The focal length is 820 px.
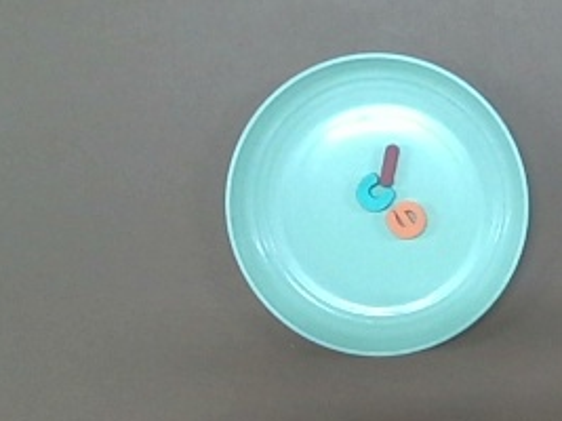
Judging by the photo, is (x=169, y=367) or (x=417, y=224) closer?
(x=417, y=224)

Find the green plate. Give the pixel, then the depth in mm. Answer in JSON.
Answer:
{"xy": [297, 264], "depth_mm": 556}

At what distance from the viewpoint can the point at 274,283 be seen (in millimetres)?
551

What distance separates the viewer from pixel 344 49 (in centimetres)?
54.8

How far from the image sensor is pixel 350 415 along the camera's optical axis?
0.57 meters

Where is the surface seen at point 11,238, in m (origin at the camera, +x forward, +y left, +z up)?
(0.605, 0.183, -0.021)

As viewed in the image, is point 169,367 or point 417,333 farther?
point 169,367

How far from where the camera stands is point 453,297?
0.53 metres

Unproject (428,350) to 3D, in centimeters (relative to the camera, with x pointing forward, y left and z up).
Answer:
(55.2, -10.2, -9.7)

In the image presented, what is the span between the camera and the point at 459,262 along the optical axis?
0.53 metres

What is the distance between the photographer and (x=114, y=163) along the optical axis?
58.6cm

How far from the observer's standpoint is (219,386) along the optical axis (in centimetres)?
58.4

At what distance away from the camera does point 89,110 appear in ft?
1.92

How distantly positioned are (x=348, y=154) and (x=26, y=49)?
0.23m

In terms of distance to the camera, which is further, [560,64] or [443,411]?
[443,411]

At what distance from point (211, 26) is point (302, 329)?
0.21 metres

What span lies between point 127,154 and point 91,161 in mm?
25

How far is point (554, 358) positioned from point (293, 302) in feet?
0.60
